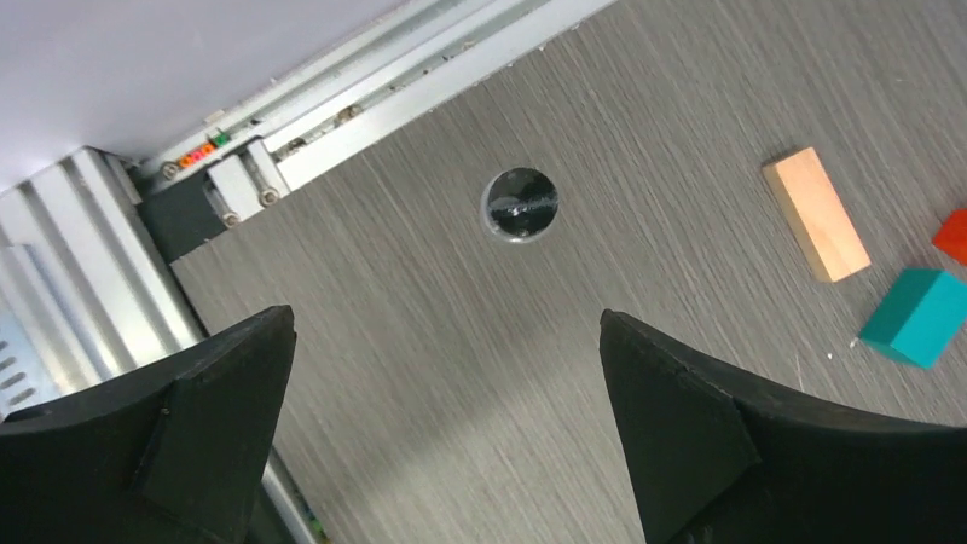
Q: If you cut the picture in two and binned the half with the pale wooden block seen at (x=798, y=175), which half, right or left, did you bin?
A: Right
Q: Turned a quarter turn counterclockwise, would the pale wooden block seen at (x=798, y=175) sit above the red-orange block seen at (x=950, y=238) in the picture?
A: No
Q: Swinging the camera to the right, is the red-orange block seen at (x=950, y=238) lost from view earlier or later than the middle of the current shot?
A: Later
